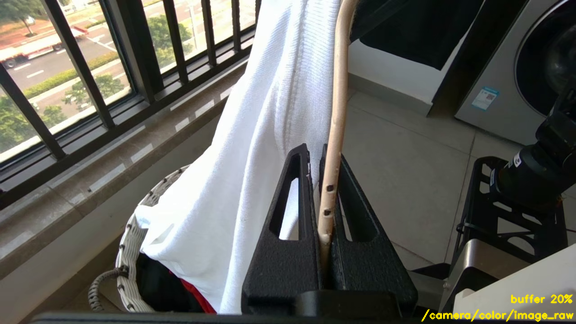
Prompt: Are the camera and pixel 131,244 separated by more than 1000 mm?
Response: No.

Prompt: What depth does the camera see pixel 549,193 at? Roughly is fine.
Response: About 423 mm.

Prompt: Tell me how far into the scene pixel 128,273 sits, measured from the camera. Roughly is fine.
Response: About 424 mm.

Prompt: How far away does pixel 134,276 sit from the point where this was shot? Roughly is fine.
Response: About 424 mm.

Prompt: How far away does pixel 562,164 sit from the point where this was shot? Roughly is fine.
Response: About 388 mm.

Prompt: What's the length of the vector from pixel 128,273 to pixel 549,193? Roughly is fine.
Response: About 627 mm.

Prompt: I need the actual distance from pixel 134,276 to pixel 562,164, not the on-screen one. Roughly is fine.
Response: About 616 mm.

